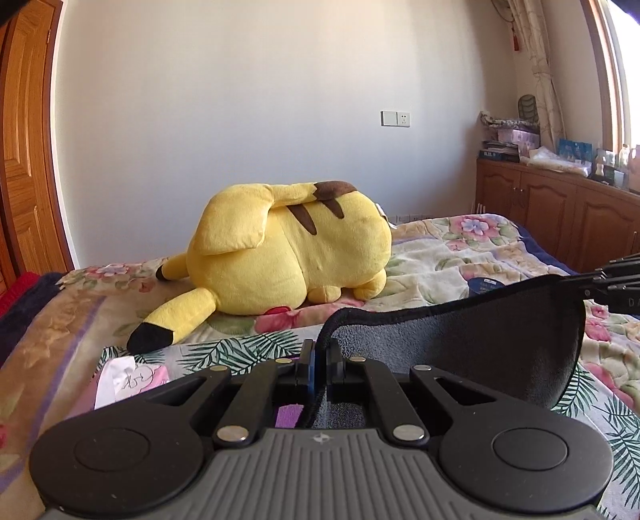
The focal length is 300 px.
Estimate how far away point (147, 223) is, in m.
1.345
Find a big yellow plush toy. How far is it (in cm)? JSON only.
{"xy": [265, 246], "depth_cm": 47.8}
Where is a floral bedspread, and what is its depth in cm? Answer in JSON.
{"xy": [85, 327], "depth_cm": 41.6}
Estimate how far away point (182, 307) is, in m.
0.418
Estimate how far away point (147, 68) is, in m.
1.005
